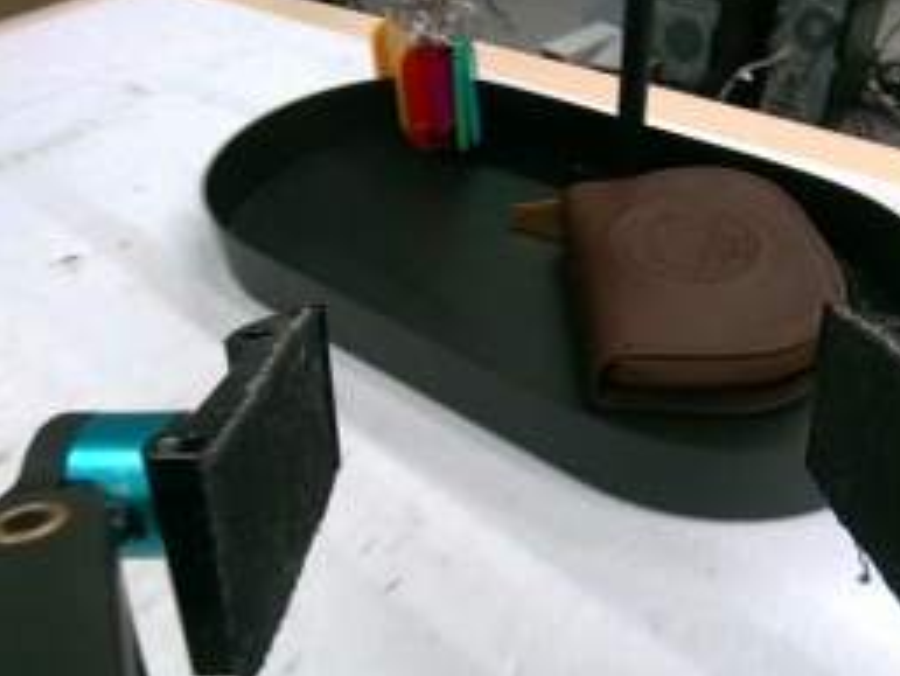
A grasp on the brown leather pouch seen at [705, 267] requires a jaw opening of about eight centimetres.
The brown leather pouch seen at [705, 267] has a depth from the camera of twenty-four centimetres.
